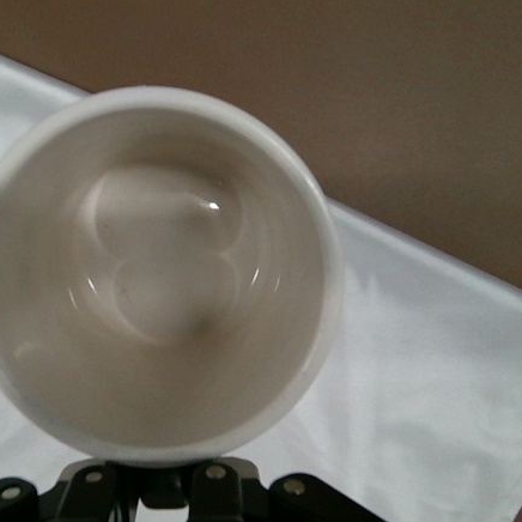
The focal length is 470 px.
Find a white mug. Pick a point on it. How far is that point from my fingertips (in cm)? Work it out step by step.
Where the fingertips would meet: pixel (166, 435), depth ≈ 16.4 cm
White mug: pixel (152, 267), depth ≈ 19.6 cm
Ahead = object depth - fingertip depth = 19.6 - 16.4 = 3.2 cm
Right of the fingertips ≈ -0.8 cm
Down from the fingertips ≈ -5.9 cm
Distance = sqrt(ahead^2 + right^2 + down^2) = sqrt(3.2^2 + (-0.8)^2 + (-5.9)^2) = 6.8 cm
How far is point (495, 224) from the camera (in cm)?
33.6
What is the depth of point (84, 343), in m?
0.172
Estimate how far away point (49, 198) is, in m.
0.157
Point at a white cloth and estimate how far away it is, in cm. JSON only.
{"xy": [437, 413], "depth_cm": 35.4}
